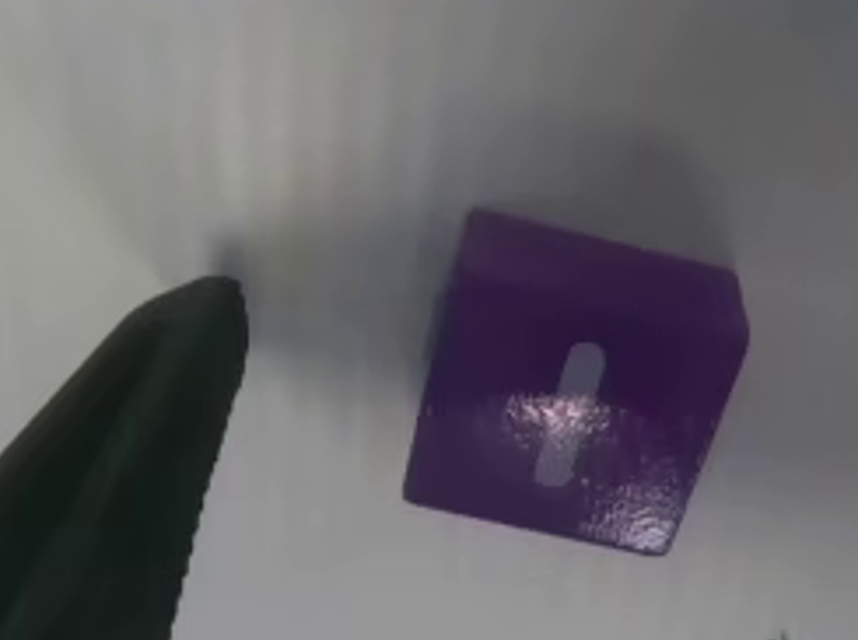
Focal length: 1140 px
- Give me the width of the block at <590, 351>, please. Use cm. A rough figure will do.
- Roughly 3 centimeters.
